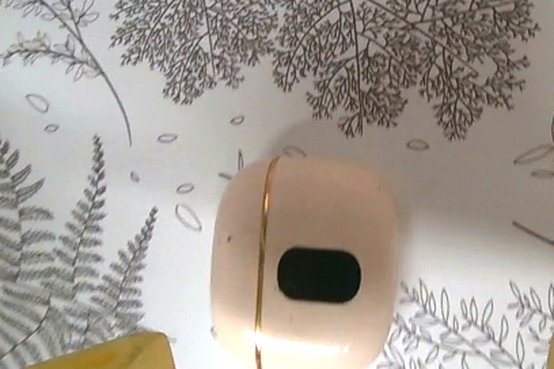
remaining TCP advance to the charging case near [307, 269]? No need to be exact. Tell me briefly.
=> 1 in or so.
